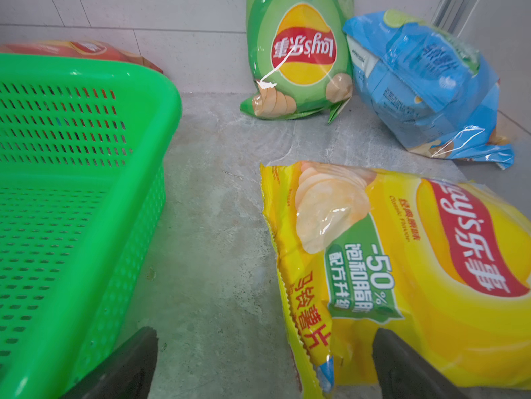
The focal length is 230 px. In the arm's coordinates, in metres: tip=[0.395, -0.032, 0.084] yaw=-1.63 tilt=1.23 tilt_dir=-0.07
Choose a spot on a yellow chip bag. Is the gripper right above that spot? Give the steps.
Yellow chip bag: at (412, 254)
Spot straight below the gripper: (263, 373)
Error right in the image: about 0.080 m
Error up in the image: about 0.039 m
Image right, in the arm's axes = (cos(yaw), sin(yaw)) = (cos(-1.63), sin(-1.63)) = (-0.059, -0.998)
Image up, in the arm's axes = (-sin(yaw), cos(yaw)) = (0.998, -0.059)
Move = error right * image right + error up * image up = 0.080 * (-0.059, -0.998) + 0.039 * (0.998, -0.059) = (0.034, -0.082) m
Target = tip + move = (0.395, -0.032) + (0.034, -0.082) = (0.429, -0.114) m
Length of the move = sqrt(0.034^2 + (-0.082)^2) = 0.089 m
Lined up (within 0.02 m)? 0.089 >= 0.02, so no
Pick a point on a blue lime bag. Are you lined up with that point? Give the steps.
Blue lime bag: at (426, 81)
Spot straight below the gripper: (263, 373)
Error right in the image: about 0.148 m
Error up in the image: about 0.198 m
Image right, in the arm's axes = (cos(yaw), sin(yaw)) = (cos(-1.63), sin(-1.63)) = (-0.059, -0.998)
Image up, in the arm's axes = (-sin(yaw), cos(yaw)) = (0.998, -0.059)
Move = error right * image right + error up * image up = 0.148 * (-0.059, -0.998) + 0.198 * (0.998, -0.059) = (0.189, -0.159) m
Target = tip + move = (0.395, -0.032) + (0.189, -0.159) = (0.584, -0.191) m
Length of the move = sqrt(0.189^2 + (-0.159)^2) = 0.247 m
Lined up (within 0.02 m)? 0.247 >= 0.02, so no
